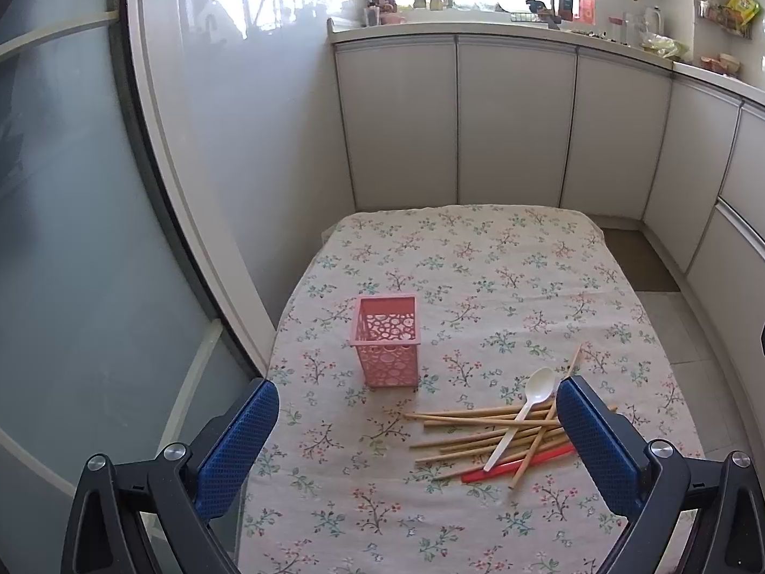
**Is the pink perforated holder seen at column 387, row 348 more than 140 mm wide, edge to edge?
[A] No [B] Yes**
A

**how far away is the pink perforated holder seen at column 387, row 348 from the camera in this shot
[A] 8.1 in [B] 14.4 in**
B

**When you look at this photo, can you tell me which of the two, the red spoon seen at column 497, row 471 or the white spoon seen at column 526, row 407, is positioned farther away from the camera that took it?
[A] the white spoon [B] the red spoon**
A

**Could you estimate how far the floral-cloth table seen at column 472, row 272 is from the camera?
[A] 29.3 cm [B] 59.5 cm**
B

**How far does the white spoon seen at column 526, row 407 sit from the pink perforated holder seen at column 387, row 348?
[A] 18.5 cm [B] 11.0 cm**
A

